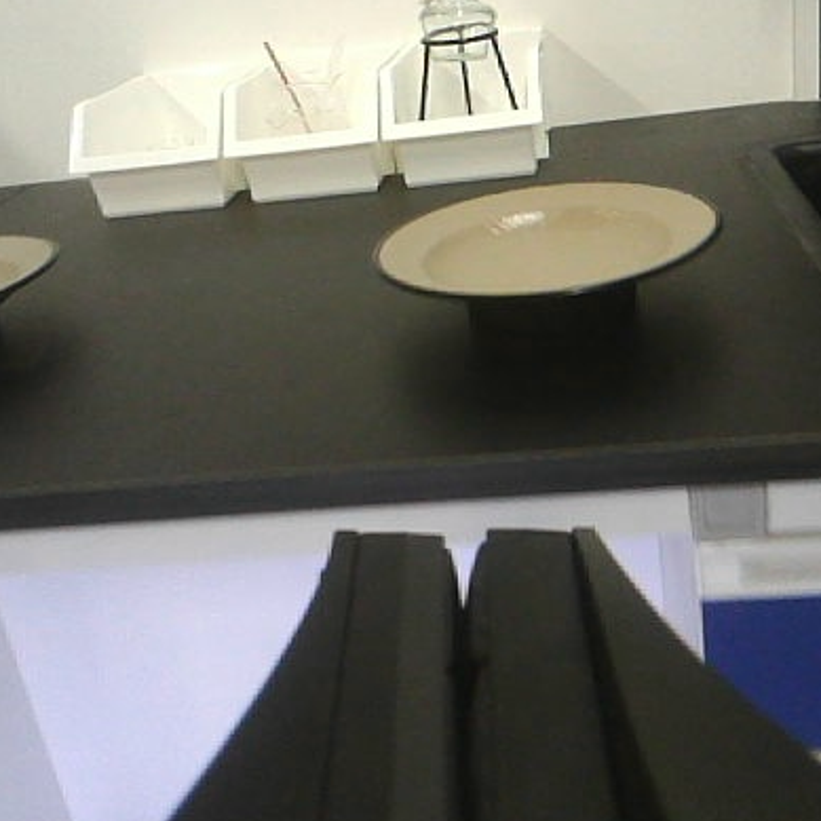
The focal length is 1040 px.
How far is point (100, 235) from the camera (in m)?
1.015
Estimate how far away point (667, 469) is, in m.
0.513
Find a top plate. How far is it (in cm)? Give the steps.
Position in the image: (560, 237)
Edge pixels: (376, 255), (716, 224)
Apparent size = √((716 − 376)² + (255 − 224)²) = 341 px
Real size ≈ 21.6 cm
Depth = focal length × real size ÷ apparent size = 1040 × 21.6 ÷ 341 = 65.9 cm
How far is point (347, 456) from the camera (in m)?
0.541
